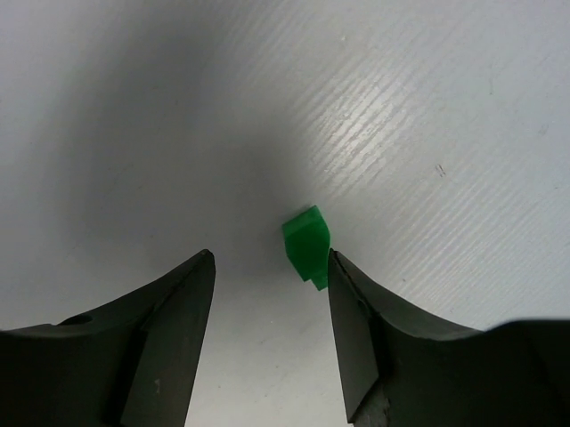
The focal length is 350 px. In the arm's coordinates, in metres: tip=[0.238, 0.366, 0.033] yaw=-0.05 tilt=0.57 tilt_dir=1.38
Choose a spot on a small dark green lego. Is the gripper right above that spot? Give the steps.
Small dark green lego: pixel (307, 245)
Spot straight below the gripper: (268, 240)
Gap right in the image ≈ 0.017 m
Gap up in the image ≈ 0.004 m
Image right, in the arm's axes = (cos(yaw), sin(yaw)) = (cos(-0.05), sin(-0.05)) = (0.999, -0.050)
Image up, in the arm's axes = (-sin(yaw), cos(yaw)) = (0.050, 0.999)
Move = gap right × image right + gap up × image up = 0.017 × (0.999, -0.050) + 0.004 × (0.050, 0.999) = (0.017, 0.003) m
New position = tip + move = (0.238, 0.366) + (0.017, 0.003) = (0.255, 0.369) m
Length of the move = √(0.017² + 0.003²) = 0.017 m
Lined up (within 0.02 m)? 0.017 < 0.02, so yes
